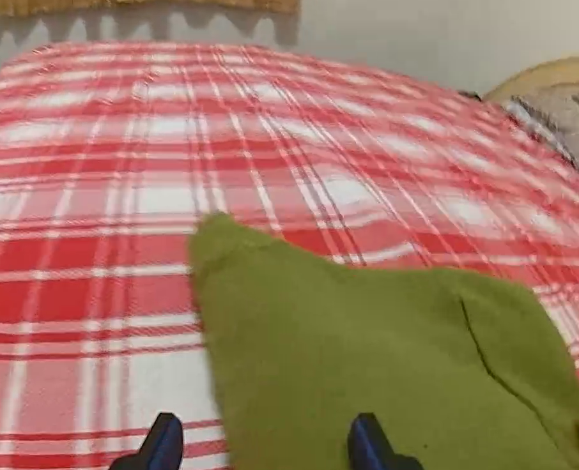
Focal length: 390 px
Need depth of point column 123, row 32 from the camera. 63.0in
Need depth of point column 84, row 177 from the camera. 11.9in
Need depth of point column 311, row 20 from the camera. 71.0in
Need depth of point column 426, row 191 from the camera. 16.6in
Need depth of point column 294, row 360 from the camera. 6.0in
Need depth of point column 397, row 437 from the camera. 5.0in
